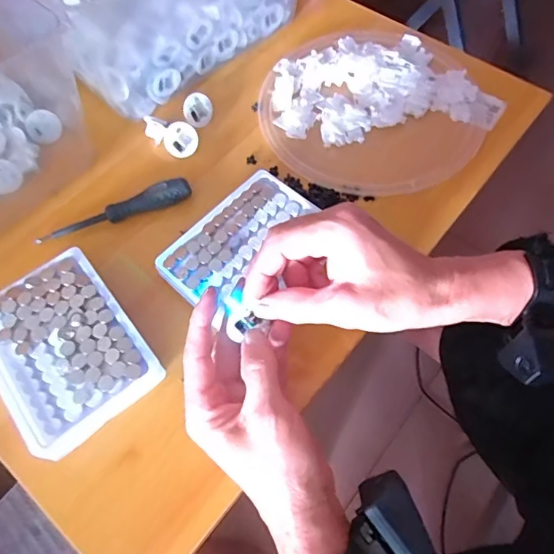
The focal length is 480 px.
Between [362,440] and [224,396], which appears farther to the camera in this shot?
[362,440]

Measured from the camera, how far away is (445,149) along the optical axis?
475 millimetres

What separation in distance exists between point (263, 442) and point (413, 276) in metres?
0.14

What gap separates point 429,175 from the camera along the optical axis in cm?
45.6

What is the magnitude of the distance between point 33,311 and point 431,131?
399 mm

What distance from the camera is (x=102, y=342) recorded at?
0.34 m

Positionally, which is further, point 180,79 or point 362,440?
point 362,440

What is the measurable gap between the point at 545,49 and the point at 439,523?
4.390 ft

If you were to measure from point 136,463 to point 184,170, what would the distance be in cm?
26.7

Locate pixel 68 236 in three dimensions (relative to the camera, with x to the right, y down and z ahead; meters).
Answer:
(-0.182, -0.035, 0.419)

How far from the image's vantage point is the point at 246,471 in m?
0.29

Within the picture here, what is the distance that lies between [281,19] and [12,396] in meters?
0.47

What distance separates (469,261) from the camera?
1.072 feet

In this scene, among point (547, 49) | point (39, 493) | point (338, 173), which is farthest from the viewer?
point (547, 49)

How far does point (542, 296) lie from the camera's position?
312 millimetres

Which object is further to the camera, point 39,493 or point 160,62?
point 160,62

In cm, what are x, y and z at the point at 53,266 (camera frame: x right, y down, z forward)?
(-17.4, -0.8, 37.4)

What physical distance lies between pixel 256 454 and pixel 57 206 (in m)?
0.30

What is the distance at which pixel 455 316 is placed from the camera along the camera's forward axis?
1.012 ft

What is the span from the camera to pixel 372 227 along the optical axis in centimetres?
29.1

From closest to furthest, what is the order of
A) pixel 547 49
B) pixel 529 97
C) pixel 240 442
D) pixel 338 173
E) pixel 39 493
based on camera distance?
pixel 240 442 < pixel 39 493 < pixel 338 173 < pixel 529 97 < pixel 547 49

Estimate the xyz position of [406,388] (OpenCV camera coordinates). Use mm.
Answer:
(227, 196, 838)

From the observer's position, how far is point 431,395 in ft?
2.73
